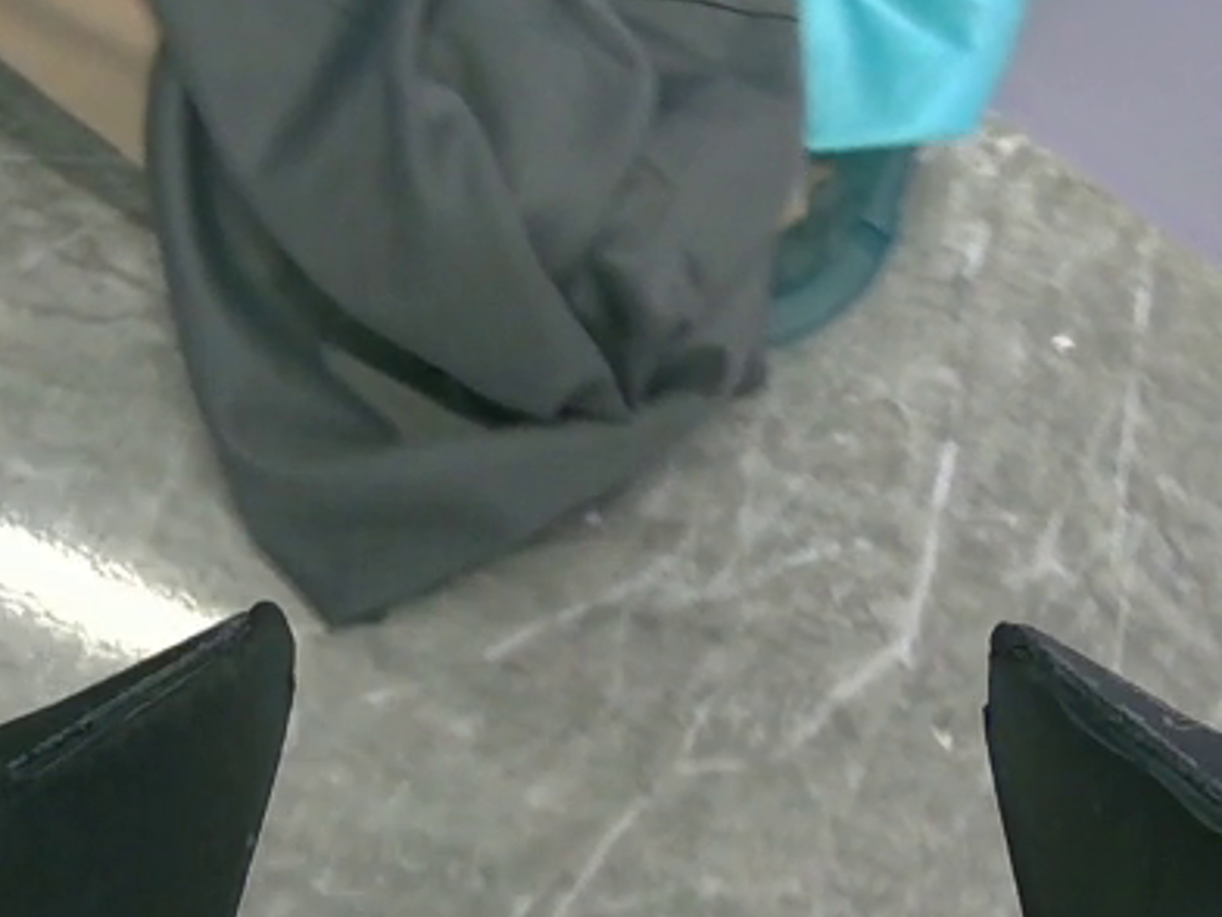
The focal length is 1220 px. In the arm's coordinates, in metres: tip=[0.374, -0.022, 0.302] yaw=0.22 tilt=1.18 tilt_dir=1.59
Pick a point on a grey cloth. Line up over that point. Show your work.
Grey cloth: at (475, 160)
Spot straight below the gripper: (294, 750)
Error right in the image ~ 0.013 m
Error up in the image ~ 0.146 m
Image right, in the arm's axes = (cos(yaw), sin(yaw)) = (cos(0.22), sin(0.22)) = (0.976, 0.218)
Image up, in the arm's axes = (-sin(yaw), cos(yaw)) = (-0.218, 0.976)
Move = error right * image right + error up * image up = 0.013 * (0.976, 0.218) + 0.146 * (-0.218, 0.976) = (-0.019, 0.145) m
Goal = tip + move = (0.374, -0.022) + (-0.019, 0.145) = (0.355, 0.123) m
Length of the move = sqrt((-0.019)**2 + 0.145**2) = 0.146 m
Already lined up (within 0.02 m)? 0.146 >= 0.02, so no
